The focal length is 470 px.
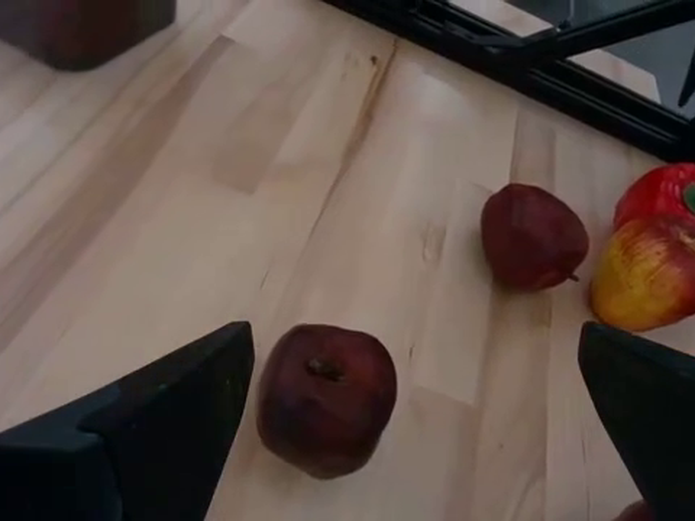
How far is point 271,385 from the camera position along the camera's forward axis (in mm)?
196

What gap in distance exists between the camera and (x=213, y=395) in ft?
0.289

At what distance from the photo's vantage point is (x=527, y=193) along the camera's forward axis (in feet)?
1.035

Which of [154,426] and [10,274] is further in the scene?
[10,274]

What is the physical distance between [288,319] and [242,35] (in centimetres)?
26.9

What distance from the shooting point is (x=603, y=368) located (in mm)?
94

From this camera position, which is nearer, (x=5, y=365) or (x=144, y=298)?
(x=5, y=365)

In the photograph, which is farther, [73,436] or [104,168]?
[104,168]

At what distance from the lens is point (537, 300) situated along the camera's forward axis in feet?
1.114

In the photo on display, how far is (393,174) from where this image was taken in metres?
0.369

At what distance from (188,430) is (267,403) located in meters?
0.120

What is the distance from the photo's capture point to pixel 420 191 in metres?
0.367

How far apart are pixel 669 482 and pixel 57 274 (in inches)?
11.17

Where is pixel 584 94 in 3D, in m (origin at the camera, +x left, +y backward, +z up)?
(-0.252, -0.481, 0.177)

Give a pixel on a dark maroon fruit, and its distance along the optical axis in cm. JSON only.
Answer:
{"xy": [326, 417], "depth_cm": 18.7}

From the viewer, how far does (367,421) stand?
0.191 meters

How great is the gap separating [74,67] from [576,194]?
1.363ft

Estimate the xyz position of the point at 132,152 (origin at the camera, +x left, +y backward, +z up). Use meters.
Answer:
(0.140, -0.317, 0.071)
